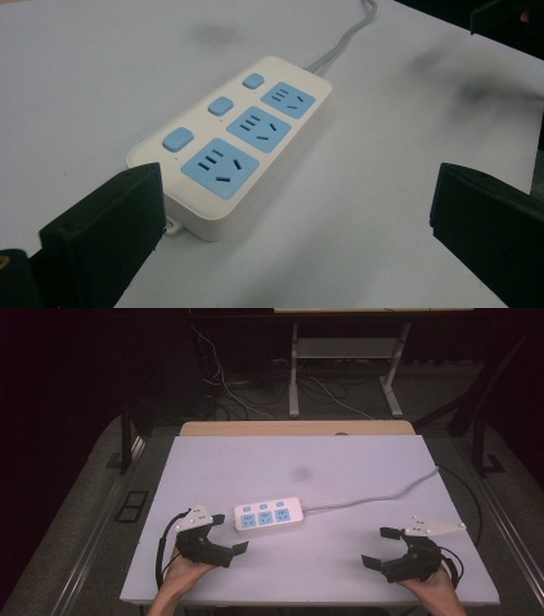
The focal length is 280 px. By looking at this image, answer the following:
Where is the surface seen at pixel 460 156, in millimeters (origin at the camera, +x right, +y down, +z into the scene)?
(170, 3, 250)

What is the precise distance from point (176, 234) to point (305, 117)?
0.118 meters

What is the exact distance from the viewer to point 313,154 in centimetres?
22.2

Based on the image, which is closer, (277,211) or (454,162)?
(277,211)

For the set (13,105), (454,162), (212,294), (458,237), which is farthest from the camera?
(454,162)

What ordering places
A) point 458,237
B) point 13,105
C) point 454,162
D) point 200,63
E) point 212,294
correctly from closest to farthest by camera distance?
point 458,237 < point 212,294 < point 13,105 < point 454,162 < point 200,63

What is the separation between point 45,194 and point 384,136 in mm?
256

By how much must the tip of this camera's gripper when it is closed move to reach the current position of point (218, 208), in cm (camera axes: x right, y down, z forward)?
(-3.8, 2.1, 3.4)

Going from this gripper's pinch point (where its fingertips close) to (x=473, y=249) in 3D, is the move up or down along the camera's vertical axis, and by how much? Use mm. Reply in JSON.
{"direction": "down", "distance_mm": 18}

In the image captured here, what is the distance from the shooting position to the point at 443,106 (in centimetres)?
30.1

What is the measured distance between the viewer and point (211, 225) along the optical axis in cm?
14.8

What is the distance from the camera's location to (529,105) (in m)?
0.333

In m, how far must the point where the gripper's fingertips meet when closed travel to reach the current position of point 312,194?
0.088

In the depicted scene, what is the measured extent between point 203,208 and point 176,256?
3.4 centimetres

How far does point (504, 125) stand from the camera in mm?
298

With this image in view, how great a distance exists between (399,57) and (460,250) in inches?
13.62

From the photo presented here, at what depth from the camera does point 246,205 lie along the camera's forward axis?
16.9 cm

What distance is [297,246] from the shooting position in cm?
16.9

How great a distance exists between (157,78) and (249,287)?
7.74 inches

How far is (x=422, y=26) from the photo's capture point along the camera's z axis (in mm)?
448

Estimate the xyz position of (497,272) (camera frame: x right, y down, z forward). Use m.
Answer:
(0.054, 0.029, 0.067)

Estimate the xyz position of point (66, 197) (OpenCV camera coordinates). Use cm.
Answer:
(-12.4, 2.6, 16.6)

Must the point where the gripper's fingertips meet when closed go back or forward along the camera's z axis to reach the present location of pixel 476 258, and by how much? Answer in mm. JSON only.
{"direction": "back", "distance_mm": 42}

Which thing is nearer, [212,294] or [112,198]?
[112,198]

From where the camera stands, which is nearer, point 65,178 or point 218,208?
point 218,208

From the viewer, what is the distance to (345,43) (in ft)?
1.183

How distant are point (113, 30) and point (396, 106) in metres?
0.309
